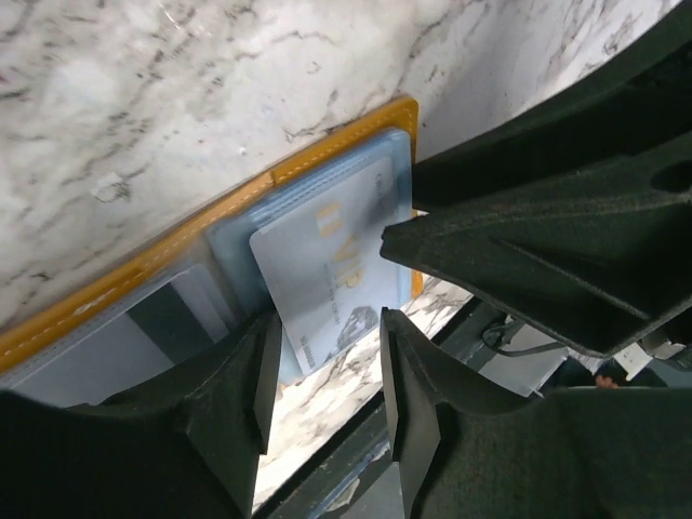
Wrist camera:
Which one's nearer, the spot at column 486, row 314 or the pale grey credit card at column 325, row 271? pale grey credit card at column 325, row 271
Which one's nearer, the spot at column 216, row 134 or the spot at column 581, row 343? spot at column 216, row 134
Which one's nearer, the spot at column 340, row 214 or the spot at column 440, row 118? spot at column 340, row 214
